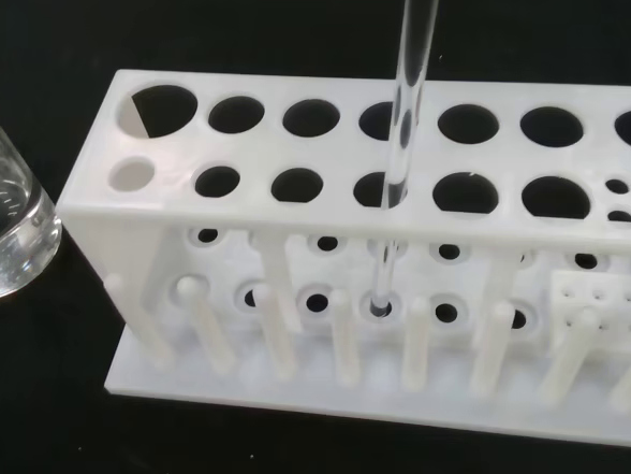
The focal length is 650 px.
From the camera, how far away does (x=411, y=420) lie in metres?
0.260

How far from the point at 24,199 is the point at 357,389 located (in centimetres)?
17.0

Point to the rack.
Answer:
(337, 291)

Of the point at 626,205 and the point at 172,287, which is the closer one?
the point at 626,205

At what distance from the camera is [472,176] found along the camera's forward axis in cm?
22.4

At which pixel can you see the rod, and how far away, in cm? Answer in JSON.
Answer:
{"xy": [396, 162], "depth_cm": 20.4}

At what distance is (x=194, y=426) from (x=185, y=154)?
11.2cm

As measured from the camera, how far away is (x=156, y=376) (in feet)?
0.913

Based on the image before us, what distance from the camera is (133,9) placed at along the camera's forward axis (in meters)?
0.434

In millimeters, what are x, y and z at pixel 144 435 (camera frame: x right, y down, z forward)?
(-69, 81, 270)

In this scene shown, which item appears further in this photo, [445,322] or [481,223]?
[445,322]

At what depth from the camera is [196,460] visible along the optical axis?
26.2cm

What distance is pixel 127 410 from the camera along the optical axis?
0.277 meters

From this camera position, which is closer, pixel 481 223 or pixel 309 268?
pixel 481 223

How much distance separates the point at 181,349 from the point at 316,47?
8.14 inches

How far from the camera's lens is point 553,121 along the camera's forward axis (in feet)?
0.778

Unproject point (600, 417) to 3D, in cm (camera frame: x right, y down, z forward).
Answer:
(10.9, 6.9, 25.2)

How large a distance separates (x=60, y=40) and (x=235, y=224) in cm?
26.9

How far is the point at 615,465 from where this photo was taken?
0.810 feet
